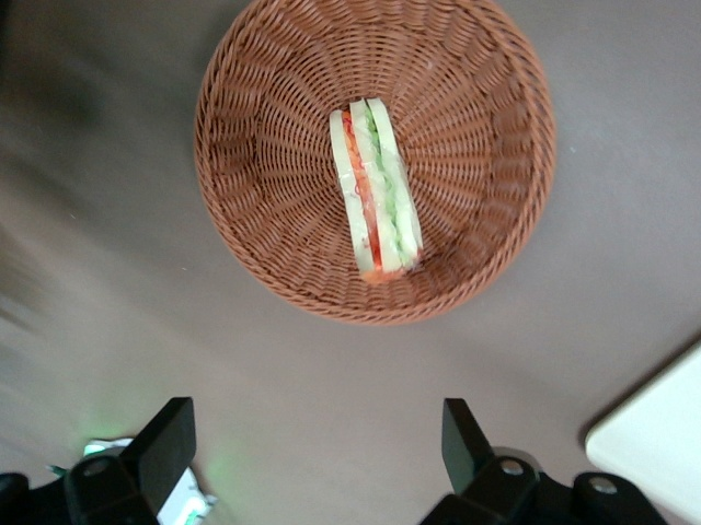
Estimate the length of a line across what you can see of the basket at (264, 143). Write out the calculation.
Real span ~ 29.1 cm
Opposite edges: (195, 161), (553, 161)
Span in the image = 553 - 195 = 358 px
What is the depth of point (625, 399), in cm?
46.0
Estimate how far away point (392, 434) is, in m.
0.53
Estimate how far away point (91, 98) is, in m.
0.41
